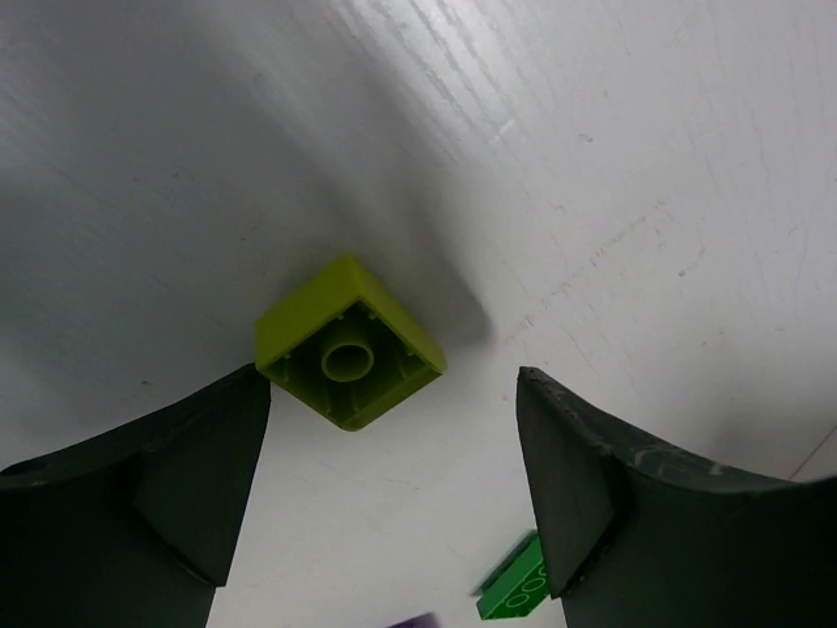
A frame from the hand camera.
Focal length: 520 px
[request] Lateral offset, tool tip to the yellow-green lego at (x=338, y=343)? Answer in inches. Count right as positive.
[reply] -0.5
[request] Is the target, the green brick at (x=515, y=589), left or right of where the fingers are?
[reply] right
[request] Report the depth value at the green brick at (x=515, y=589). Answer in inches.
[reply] 10.4
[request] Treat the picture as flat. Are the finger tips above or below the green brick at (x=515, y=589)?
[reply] above
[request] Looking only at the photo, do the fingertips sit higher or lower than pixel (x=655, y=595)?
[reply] higher
